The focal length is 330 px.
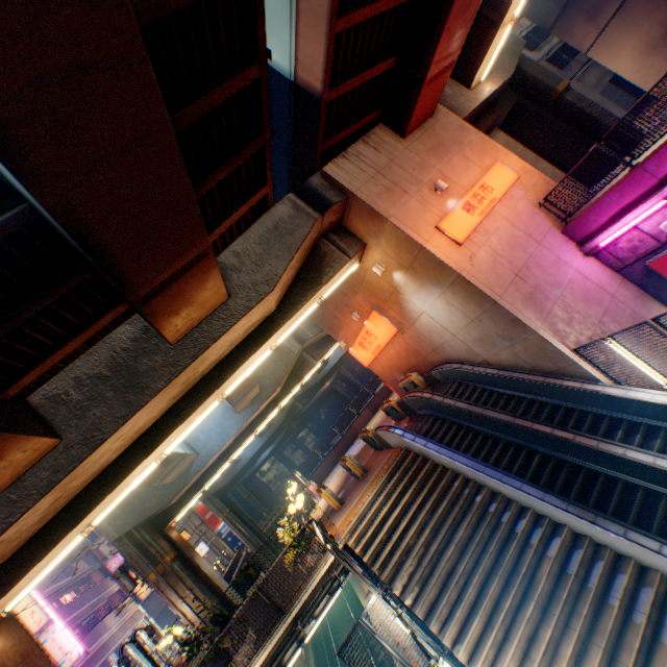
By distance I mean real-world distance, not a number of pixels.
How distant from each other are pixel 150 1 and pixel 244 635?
1668 centimetres

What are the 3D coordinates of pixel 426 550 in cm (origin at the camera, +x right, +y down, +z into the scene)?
(277, 645, 990)

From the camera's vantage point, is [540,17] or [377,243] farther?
[540,17]

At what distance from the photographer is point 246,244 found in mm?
10695

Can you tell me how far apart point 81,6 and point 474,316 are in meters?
11.7

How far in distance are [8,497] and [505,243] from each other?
15.6m

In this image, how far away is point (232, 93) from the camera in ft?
23.5

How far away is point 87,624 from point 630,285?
168 ft

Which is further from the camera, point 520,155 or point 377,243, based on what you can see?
point 520,155

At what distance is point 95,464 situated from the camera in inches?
336

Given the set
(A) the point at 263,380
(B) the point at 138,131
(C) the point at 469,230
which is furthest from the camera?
(A) the point at 263,380

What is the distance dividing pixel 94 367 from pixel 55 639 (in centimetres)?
3062

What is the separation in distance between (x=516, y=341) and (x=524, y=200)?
18.0 ft

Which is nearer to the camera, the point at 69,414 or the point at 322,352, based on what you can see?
the point at 69,414

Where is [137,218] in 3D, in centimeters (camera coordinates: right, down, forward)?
(-329, -193, 559)

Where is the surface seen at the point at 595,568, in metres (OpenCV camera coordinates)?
(5.95, 5.34, 7.57)

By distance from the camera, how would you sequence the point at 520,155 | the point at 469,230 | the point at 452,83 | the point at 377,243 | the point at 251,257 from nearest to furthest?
the point at 251,257
the point at 469,230
the point at 377,243
the point at 452,83
the point at 520,155

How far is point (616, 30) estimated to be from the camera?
21.7m

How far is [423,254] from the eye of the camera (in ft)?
37.5

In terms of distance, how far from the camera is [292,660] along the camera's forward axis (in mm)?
12023

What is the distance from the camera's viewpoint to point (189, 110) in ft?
21.4

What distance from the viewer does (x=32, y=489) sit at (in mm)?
7621

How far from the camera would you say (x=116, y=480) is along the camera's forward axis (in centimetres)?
912
